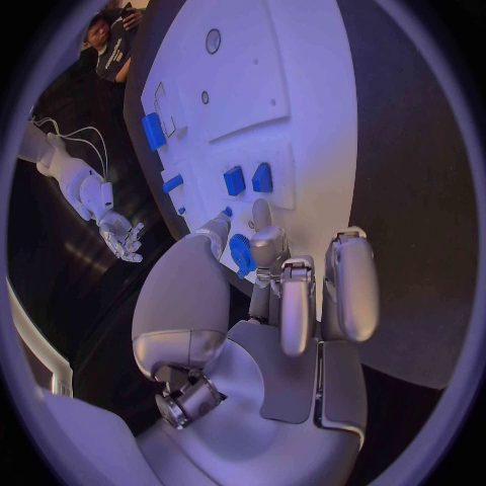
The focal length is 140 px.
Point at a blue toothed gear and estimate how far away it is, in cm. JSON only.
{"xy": [238, 245], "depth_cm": 21.7}
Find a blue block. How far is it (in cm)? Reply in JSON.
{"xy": [235, 181], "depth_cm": 14.0}
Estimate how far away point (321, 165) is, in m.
0.10
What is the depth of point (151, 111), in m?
0.21
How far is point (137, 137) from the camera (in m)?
0.36
